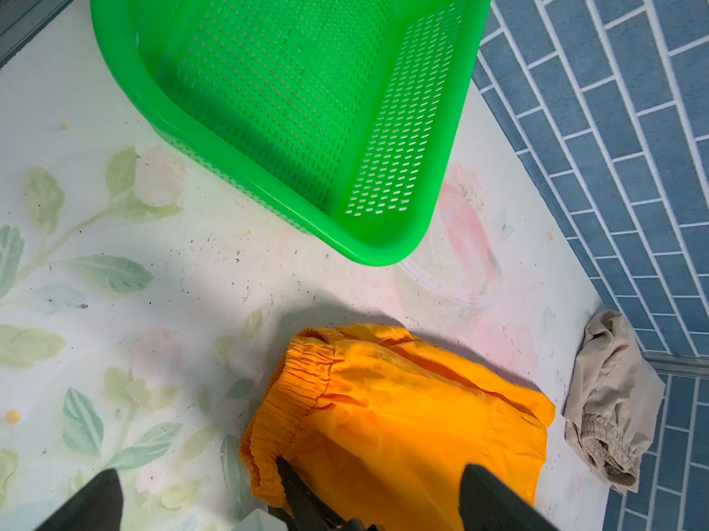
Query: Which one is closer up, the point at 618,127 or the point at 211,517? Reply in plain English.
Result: Between the point at 618,127 and the point at 211,517, the one closer to the camera is the point at 211,517.
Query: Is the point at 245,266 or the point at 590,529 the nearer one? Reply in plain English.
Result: Of the two, the point at 245,266 and the point at 590,529, the one nearest the camera is the point at 245,266.
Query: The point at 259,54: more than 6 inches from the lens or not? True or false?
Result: true
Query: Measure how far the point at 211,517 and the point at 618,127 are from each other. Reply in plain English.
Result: The vector from the point at 211,517 to the point at 618,127 has a length of 26.3 inches.
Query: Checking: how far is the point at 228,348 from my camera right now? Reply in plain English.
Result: The z-distance from the camera to the point at 228,348 is 11.2 inches.
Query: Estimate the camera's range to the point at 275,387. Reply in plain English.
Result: From the lens, the point at 275,387 is about 11.1 inches away.
